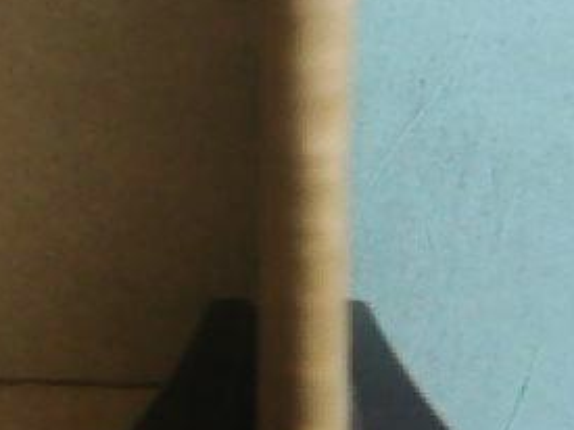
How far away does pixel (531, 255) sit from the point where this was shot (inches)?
The depth is 13.8in.

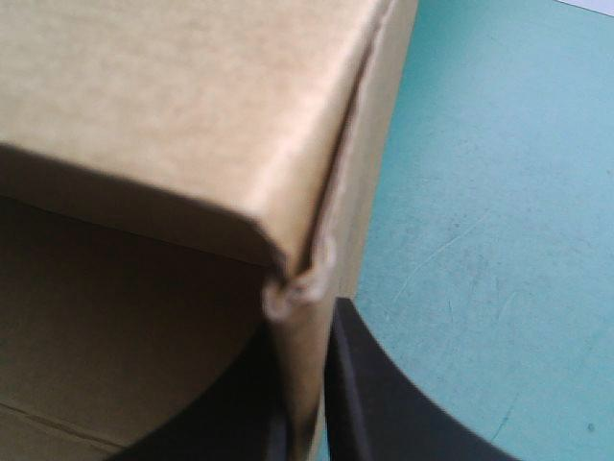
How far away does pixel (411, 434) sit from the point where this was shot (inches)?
The depth is 2.6in.

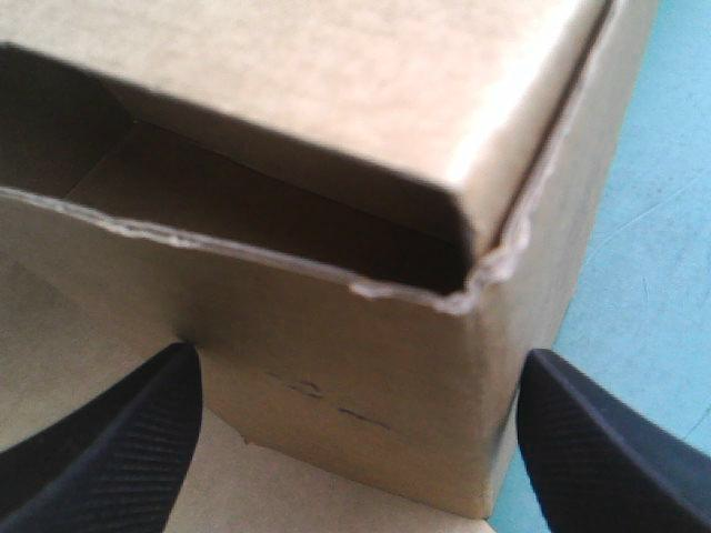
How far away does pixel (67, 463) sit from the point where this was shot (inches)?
The depth is 2.9in.

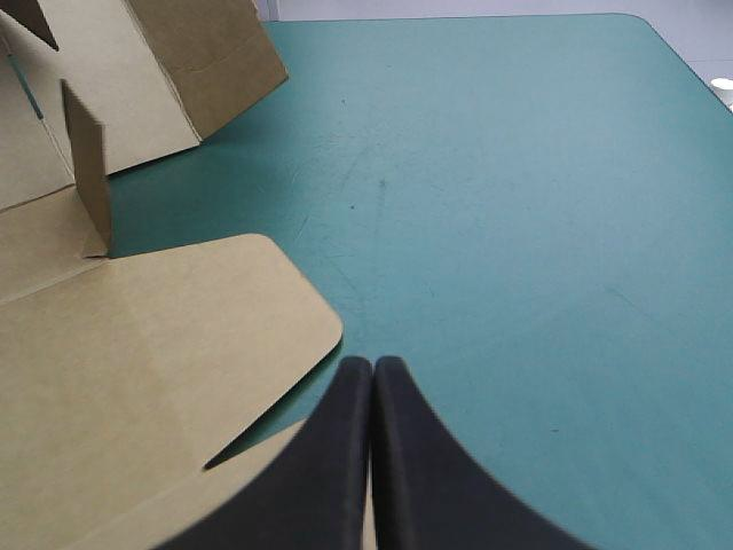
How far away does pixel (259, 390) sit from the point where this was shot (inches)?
The depth is 11.8in.

